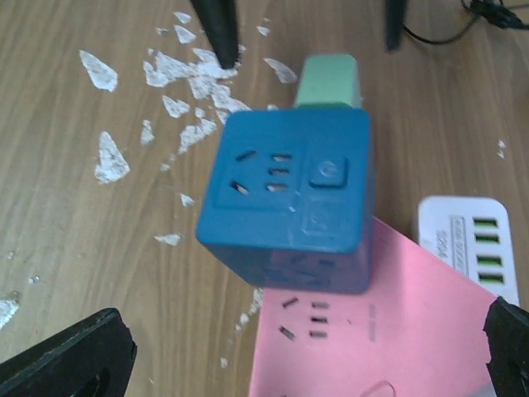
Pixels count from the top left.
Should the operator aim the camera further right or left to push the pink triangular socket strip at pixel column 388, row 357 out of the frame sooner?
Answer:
left
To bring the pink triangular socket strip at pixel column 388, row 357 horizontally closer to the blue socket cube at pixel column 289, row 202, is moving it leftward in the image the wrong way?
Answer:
no
